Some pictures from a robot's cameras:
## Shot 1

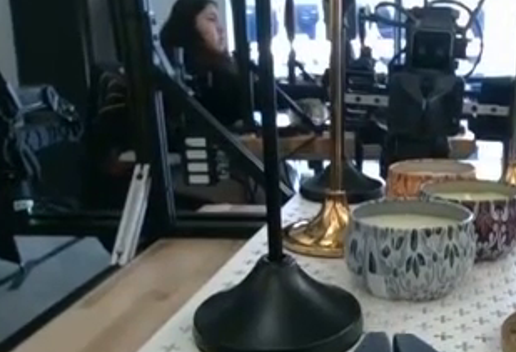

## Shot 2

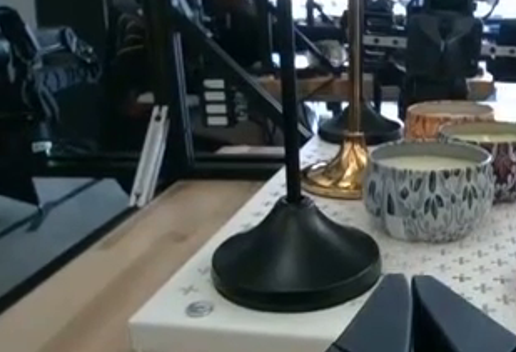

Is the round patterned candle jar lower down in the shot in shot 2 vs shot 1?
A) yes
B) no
B
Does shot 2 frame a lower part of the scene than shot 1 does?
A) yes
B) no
A
